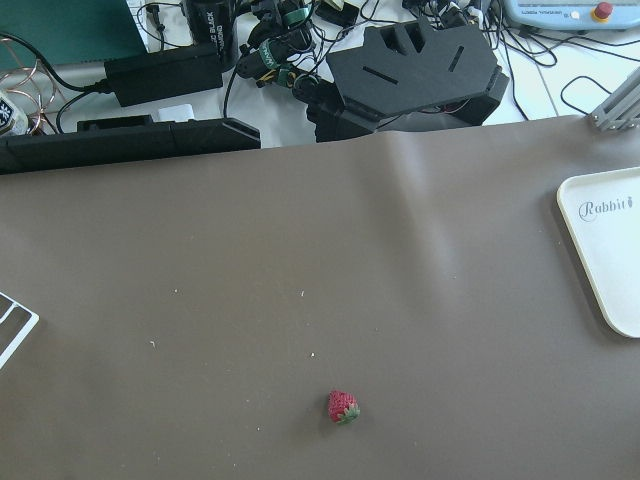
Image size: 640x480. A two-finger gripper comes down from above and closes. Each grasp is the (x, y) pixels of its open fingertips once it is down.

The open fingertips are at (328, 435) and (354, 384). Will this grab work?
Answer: Yes

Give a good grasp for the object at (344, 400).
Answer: [[339, 380], [345, 432]]

